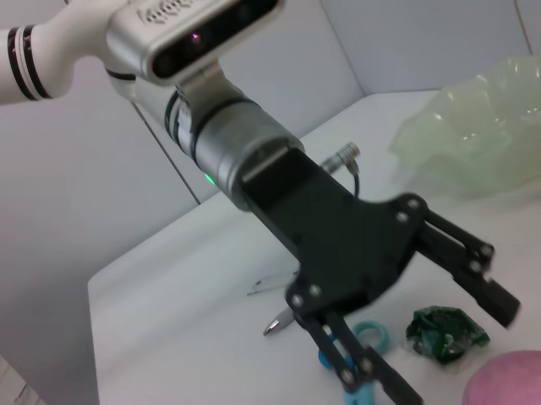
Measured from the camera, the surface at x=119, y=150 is 81.2 cm away.
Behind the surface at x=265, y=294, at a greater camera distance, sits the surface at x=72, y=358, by 35.3 cm.
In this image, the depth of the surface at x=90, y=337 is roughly 85.4 cm.
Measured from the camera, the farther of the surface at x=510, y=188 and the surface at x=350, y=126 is the surface at x=350, y=126.
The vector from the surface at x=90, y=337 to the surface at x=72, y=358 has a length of 4.4 cm.
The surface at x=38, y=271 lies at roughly 80.2 cm from the camera.
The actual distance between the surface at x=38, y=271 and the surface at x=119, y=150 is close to 22.5 cm.
